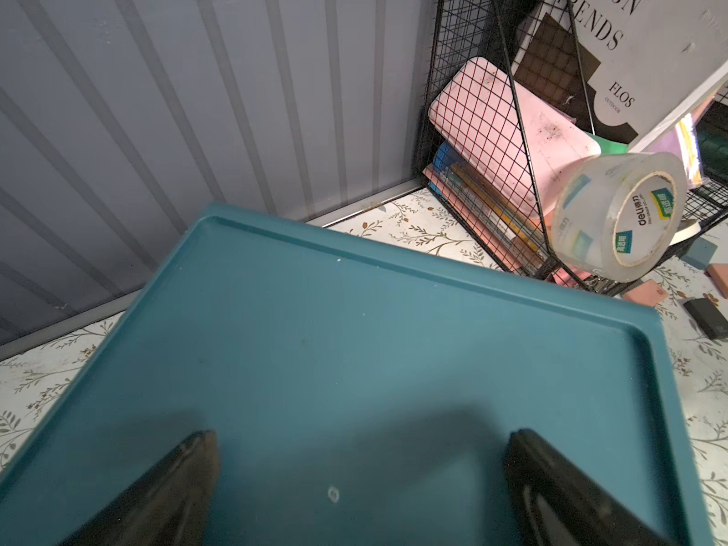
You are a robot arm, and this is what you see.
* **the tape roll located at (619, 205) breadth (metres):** 0.115
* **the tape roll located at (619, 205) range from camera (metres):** 0.256
